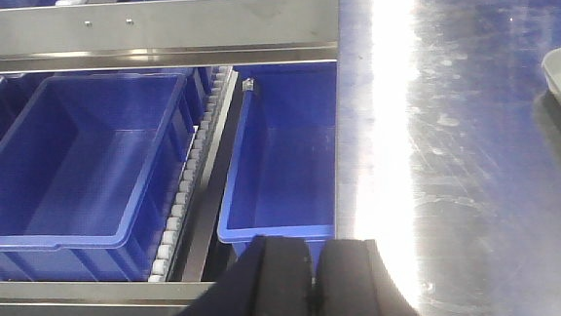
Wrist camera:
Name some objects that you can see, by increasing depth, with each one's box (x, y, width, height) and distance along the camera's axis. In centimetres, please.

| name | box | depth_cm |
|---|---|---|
| blue plastic bin | [217, 63, 119, 197] | 101.7 |
| blue plastic bin | [0, 74, 193, 207] | 108.7 |

